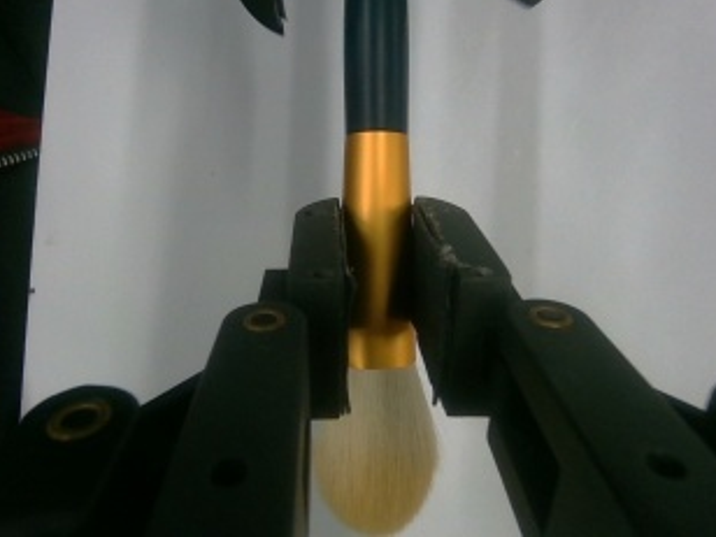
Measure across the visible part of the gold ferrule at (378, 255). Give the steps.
Physical span ≈ 4.1 cm
Edge pixels: (374, 131), (382, 368)
Span in pixels = sqrt((382 - 374)^2 + (368 - 131)^2) = 237 px
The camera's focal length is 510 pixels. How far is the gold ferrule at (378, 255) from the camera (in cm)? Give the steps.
Distance = focal length * physical span / span in pixels = 510 * 4.1 / 237 = 8.8 cm
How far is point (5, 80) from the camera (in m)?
0.218
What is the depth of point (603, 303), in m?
0.175
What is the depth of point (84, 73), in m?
0.197
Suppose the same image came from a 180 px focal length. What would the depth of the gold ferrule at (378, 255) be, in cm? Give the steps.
Distance = focal length * physical span / span in pixels = 180 * 4.1 / 237 = 3.1 cm
